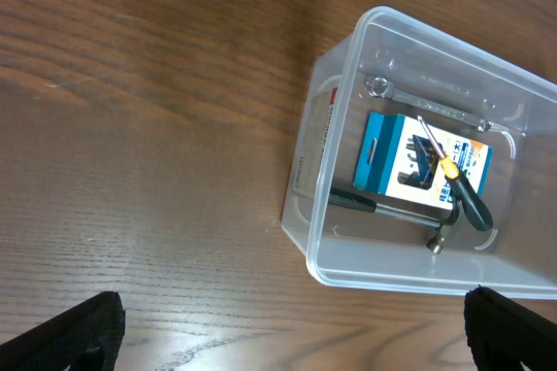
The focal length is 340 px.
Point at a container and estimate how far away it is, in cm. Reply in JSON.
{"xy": [556, 138], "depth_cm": 37.4}
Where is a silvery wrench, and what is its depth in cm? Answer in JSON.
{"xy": [382, 89], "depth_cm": 33.0}
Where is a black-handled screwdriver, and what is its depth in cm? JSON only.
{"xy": [479, 215], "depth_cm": 34.3}
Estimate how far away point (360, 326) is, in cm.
35.6
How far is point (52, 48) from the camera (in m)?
0.229
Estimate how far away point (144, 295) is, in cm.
27.1
